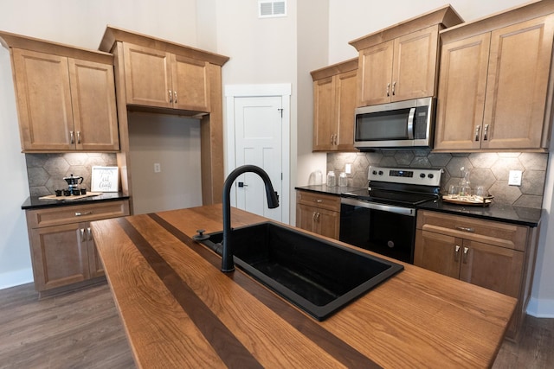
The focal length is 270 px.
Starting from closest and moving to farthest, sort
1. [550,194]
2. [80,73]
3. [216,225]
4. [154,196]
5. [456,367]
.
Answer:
[456,367]
[216,225]
[550,194]
[80,73]
[154,196]

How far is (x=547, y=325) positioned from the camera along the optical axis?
2098mm

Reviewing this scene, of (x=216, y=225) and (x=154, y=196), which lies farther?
(x=154, y=196)

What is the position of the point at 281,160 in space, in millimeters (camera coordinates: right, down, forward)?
(59, -299, 3297)

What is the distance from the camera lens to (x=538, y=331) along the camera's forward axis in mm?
2029

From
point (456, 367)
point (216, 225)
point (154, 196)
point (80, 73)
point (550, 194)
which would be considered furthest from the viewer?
point (154, 196)

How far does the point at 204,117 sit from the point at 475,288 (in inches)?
129

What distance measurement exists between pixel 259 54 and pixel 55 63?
6.77 ft

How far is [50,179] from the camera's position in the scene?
2861 millimetres

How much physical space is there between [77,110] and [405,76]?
319 centimetres

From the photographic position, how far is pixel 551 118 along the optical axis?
189cm

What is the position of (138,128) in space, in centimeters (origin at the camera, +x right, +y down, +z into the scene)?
(-172, -70, 333)

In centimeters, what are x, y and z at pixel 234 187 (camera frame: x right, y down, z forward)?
(-56, 3, 351)

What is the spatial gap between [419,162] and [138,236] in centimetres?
264

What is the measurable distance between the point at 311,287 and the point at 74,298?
2.51 metres

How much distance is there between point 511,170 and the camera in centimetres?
221

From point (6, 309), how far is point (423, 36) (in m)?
4.36

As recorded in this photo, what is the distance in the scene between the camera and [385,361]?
567 millimetres

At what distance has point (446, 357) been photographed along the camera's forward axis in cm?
58

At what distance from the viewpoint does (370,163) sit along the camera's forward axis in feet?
10.5

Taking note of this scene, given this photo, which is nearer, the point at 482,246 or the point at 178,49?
the point at 482,246

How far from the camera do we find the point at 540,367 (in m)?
1.70

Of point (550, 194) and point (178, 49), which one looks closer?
point (550, 194)
